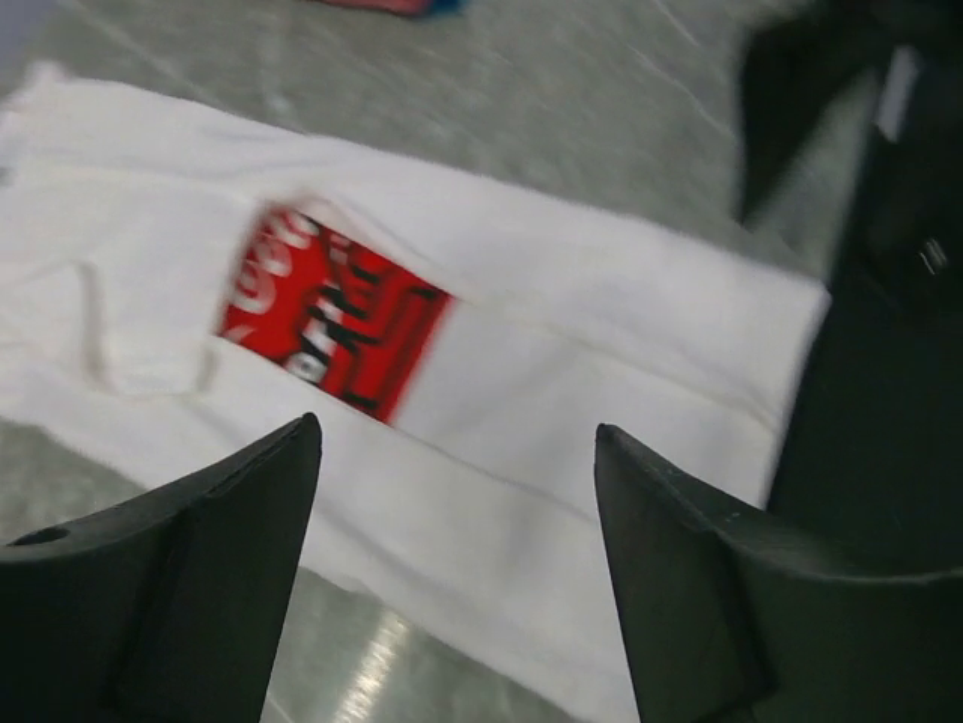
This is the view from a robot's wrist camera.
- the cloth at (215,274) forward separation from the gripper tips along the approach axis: 0.226 m
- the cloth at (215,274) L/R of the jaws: left
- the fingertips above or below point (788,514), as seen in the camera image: above
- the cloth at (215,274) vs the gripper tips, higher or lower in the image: higher
